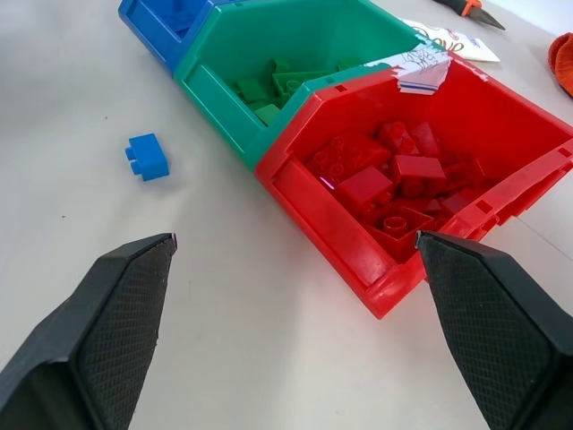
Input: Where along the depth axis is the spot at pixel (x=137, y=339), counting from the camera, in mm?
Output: approximately 74 mm
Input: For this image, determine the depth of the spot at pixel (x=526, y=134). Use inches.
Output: approximately 10.3 in
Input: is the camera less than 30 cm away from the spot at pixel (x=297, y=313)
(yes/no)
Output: yes
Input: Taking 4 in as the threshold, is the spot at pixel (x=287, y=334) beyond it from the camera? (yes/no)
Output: yes
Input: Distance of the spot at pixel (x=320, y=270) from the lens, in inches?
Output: approximately 9.4 in
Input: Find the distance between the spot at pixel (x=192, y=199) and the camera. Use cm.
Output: approximately 25.3 cm
